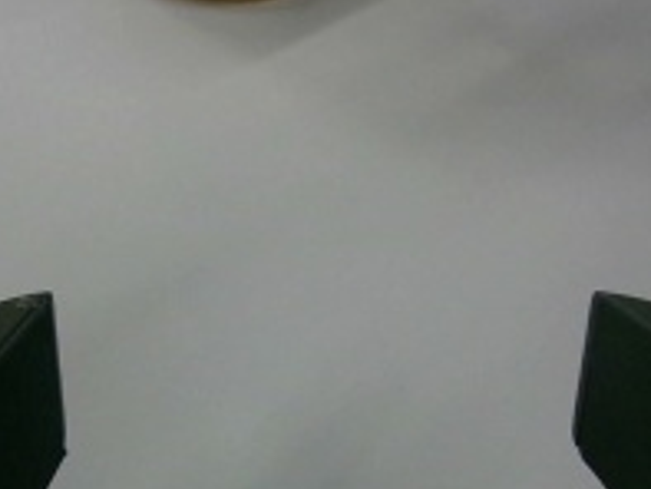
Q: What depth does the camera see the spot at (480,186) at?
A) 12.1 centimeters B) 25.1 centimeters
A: B
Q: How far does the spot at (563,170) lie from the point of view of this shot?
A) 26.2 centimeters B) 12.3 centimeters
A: A
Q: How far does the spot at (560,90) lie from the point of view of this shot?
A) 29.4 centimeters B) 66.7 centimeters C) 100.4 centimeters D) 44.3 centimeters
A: A
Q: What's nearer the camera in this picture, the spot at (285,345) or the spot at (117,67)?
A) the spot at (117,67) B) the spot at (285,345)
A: B
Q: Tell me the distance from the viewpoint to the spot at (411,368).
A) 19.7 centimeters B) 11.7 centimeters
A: A
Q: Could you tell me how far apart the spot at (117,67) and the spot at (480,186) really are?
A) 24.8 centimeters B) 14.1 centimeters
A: B
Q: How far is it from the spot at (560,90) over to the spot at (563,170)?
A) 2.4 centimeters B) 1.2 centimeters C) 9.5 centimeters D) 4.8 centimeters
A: D
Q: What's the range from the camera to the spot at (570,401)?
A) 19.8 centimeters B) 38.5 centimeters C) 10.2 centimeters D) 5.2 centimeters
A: A
